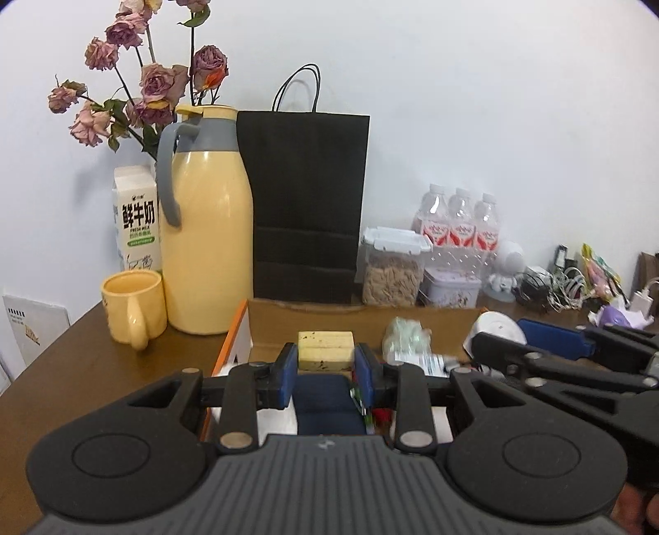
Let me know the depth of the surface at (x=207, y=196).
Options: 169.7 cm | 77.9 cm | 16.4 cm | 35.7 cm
35.7 cm
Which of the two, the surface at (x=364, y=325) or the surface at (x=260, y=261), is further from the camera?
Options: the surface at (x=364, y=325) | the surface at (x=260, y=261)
the surface at (x=260, y=261)
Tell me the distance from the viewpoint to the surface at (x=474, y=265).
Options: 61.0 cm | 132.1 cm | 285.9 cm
61.0 cm
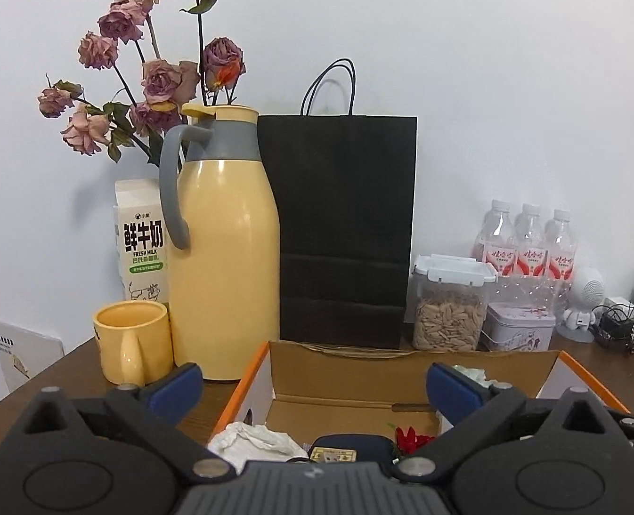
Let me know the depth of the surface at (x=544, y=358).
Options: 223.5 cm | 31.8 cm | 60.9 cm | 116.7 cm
31.8 cm
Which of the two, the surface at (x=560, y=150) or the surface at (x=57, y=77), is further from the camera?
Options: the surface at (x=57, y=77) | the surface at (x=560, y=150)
the surface at (x=57, y=77)
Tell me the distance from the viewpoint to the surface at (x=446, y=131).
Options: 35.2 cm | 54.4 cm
54.4 cm
